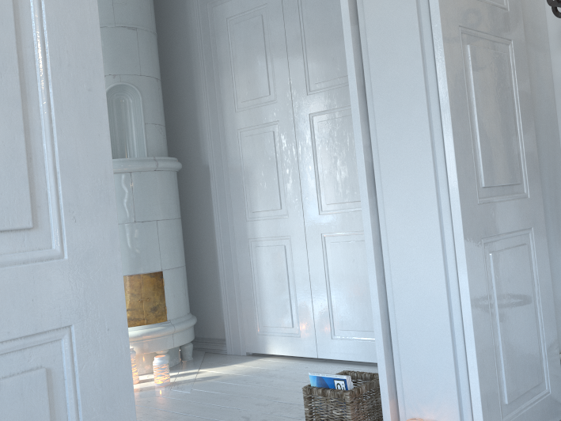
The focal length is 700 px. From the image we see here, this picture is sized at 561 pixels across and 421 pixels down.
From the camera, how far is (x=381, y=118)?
2.42 metres

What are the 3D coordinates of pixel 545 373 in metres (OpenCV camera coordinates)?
(1.00, 0.61, 2.62)

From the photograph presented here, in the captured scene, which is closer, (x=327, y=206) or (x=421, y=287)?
(x=421, y=287)

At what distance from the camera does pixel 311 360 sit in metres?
4.32

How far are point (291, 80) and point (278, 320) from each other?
1500 mm

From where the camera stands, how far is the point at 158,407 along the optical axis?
11.9 ft

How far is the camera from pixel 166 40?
5112 mm

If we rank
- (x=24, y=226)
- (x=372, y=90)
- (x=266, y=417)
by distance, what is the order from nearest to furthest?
(x=24, y=226) < (x=372, y=90) < (x=266, y=417)

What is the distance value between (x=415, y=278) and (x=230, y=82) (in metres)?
2.60

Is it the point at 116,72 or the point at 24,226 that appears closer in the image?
the point at 24,226

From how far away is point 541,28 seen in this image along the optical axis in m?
3.07

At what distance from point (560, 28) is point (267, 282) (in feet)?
7.66

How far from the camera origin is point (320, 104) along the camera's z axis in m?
4.11

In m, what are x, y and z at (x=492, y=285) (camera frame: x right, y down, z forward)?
(0.72, 0.25, 2.37)

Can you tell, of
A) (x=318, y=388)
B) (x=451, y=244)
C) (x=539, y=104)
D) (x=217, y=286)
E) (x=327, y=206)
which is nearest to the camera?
(x=451, y=244)

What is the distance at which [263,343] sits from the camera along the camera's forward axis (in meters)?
4.57

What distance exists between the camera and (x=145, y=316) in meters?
4.35

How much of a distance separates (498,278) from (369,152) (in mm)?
625

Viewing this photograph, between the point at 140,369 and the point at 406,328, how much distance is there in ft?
8.07

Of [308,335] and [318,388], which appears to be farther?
[308,335]

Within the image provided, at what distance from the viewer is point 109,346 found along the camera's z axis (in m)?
1.27

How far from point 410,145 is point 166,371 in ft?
7.61

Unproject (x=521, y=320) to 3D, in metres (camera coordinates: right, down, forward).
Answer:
(0.87, 0.39, 2.49)
